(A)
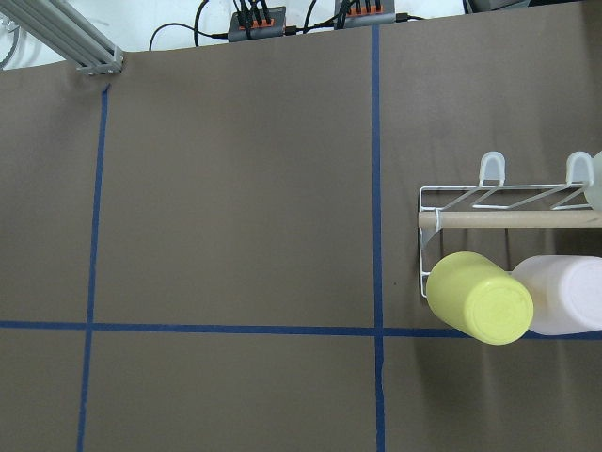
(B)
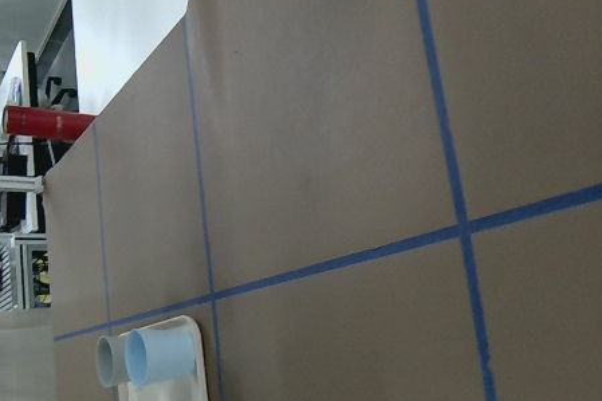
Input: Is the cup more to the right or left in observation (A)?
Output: Right.
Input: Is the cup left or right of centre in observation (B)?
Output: Left.
